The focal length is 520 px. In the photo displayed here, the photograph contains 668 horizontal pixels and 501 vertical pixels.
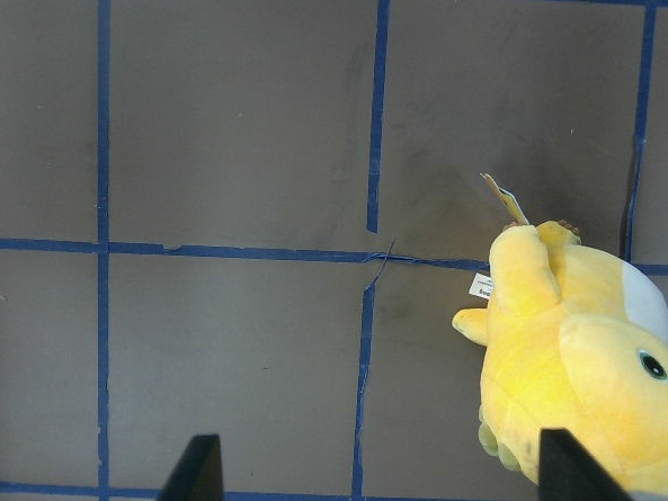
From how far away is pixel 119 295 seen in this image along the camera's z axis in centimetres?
48.1

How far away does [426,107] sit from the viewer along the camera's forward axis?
463 mm

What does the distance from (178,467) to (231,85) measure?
0.393m

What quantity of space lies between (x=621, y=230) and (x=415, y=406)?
0.249 m

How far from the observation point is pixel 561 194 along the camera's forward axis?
470 mm

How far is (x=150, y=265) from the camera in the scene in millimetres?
478

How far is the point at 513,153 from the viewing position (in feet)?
1.532

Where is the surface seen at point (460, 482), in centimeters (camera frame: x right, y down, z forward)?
(12.1, 22.2, 49.8)

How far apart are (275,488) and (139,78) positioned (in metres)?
0.397

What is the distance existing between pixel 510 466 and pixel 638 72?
14.03 inches

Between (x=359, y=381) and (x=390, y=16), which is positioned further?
(x=359, y=381)

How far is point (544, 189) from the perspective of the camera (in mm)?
470

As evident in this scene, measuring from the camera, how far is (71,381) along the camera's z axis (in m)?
0.488

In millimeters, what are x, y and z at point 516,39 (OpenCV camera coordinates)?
(160, -184, 457)

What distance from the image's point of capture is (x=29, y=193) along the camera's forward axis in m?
0.471

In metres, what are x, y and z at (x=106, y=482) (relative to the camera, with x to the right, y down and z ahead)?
(-0.218, 0.222, 0.498)

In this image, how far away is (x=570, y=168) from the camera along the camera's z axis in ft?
1.535

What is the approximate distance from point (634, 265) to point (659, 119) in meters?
0.132

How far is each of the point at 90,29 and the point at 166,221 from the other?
0.581ft
